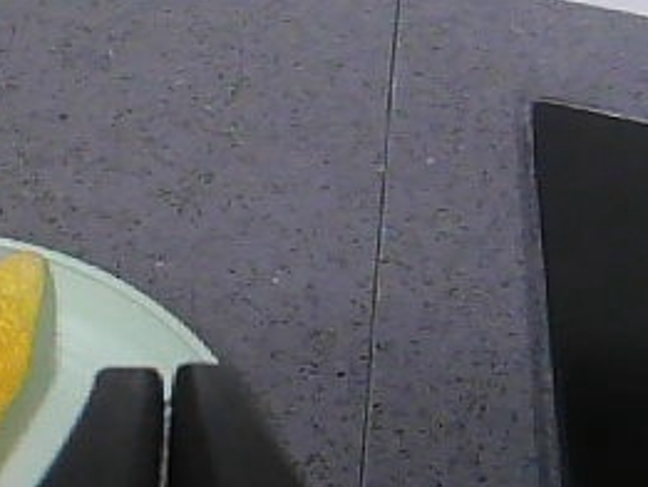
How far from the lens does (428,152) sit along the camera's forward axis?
502 mm

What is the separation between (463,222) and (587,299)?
0.174ft

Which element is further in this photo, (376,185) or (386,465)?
(376,185)

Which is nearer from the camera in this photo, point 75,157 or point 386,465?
point 386,465

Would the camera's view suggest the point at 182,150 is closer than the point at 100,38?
Yes

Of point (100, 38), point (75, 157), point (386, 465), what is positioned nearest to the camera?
point (386, 465)

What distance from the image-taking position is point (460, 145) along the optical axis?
51.1 centimetres

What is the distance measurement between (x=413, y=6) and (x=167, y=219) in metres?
0.198

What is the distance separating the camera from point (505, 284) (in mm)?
456

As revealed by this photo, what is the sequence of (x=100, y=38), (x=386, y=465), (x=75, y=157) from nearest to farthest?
1. (x=386, y=465)
2. (x=75, y=157)
3. (x=100, y=38)

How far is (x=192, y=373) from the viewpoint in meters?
0.112

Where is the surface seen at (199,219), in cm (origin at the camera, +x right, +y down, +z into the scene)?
(-4.5, -0.8, 44.3)

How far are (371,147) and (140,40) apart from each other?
0.109 meters

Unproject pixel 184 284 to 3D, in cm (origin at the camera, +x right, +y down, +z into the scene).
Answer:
(-4.7, 1.4, 41.9)

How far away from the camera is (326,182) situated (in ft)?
1.557

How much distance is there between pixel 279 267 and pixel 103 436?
1.102 ft

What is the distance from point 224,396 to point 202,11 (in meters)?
0.447

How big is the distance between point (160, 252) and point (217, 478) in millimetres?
338

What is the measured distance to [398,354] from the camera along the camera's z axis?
419 millimetres

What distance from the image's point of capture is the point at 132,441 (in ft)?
0.325

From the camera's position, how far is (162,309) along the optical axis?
37.6 cm

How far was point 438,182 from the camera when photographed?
49.1cm

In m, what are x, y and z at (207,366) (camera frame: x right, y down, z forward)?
(-0.011, 0.012, 0.118)
